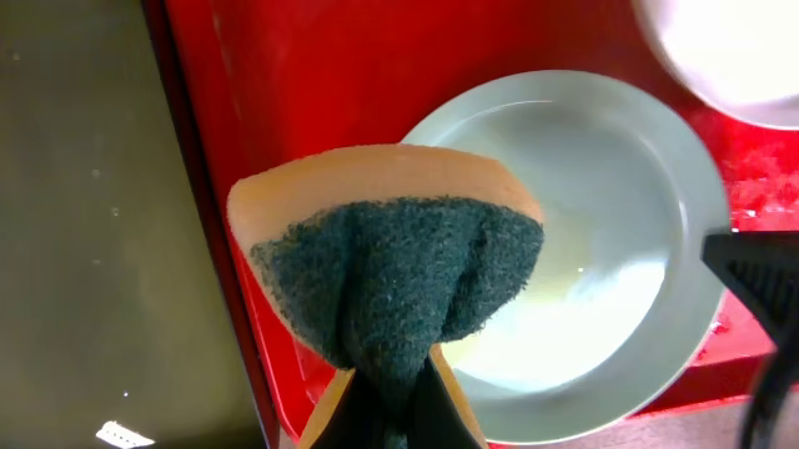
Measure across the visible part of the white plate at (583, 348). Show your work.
True span ≈ 18.5 cm
Edge pixels: (545, 71), (613, 420)
Apparent span = sqrt((613 - 545)^2 + (420 - 71)^2) = 356 px
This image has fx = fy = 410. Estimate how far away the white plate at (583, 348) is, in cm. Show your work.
Depth = focal length * true span / apparent span = 410 * 18.5 / 356 = 21.3 cm
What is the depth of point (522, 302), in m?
0.215
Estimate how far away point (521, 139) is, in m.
0.198
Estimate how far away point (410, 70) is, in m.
0.192
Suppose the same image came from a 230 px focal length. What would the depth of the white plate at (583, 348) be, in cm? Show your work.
Depth = focal length * true span / apparent span = 230 * 18.5 / 356 = 12.0 cm
